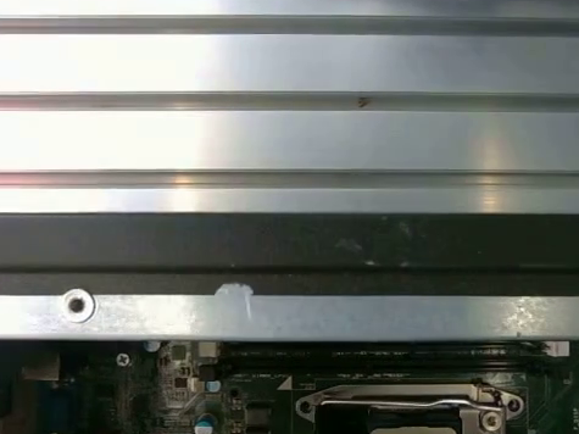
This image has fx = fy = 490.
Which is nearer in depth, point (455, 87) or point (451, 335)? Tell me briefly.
Point (451, 335) is nearer the lens.

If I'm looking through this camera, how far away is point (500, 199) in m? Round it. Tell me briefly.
0.24 meters.

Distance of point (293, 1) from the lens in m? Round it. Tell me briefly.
0.25 meters or so.

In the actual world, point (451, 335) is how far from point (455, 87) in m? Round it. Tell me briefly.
My estimate is 0.21 meters.

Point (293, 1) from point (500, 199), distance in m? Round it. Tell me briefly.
They're about 0.15 meters apart.

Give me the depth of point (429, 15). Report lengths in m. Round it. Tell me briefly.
0.25 meters from the camera.

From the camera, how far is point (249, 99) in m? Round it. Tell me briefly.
The camera is 0.25 meters from point (249, 99).

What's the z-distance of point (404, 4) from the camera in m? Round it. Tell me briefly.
Close to 0.25 meters.

